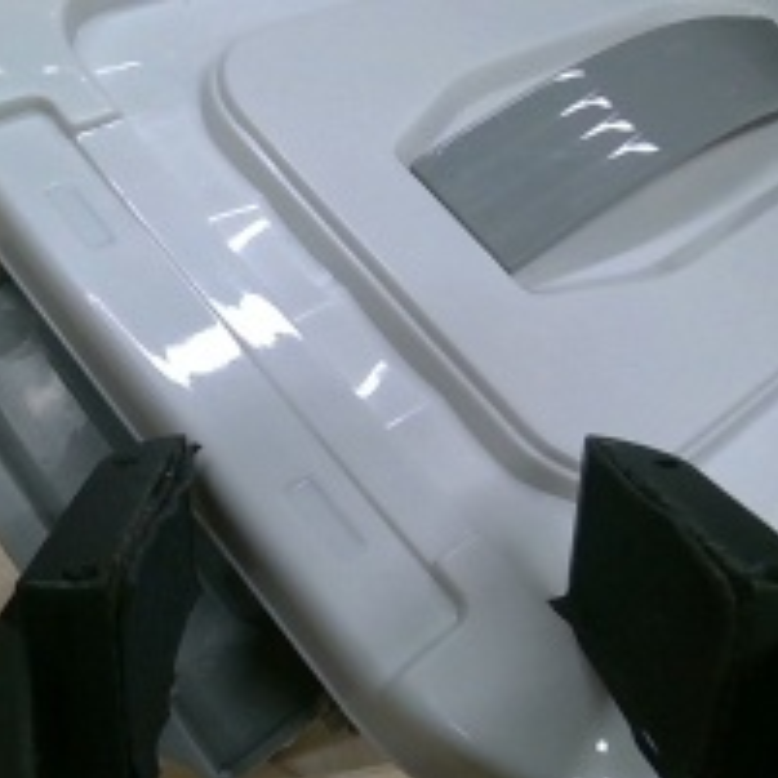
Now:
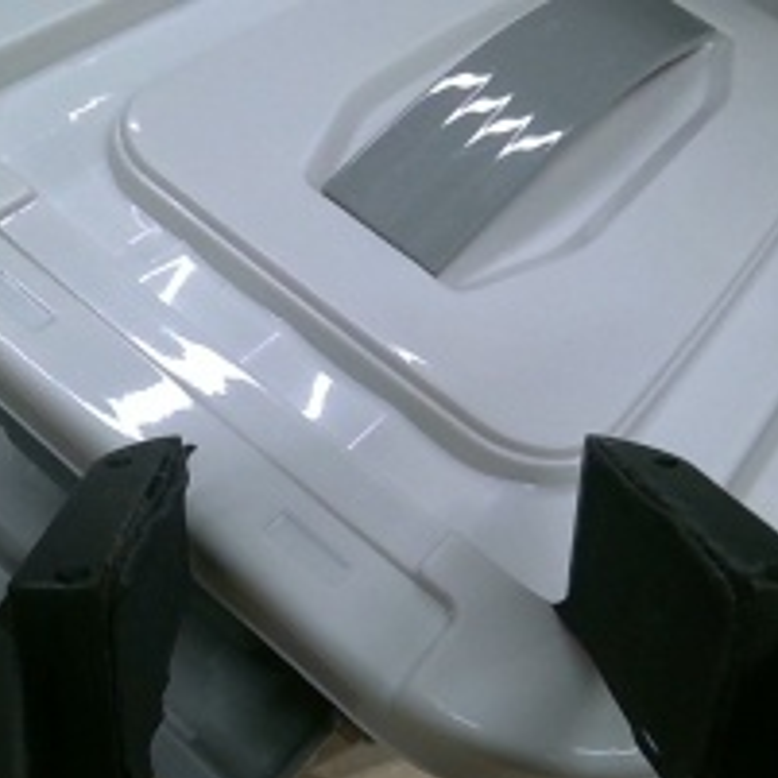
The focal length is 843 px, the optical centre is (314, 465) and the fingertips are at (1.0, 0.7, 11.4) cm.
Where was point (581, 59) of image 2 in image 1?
[700, 85]
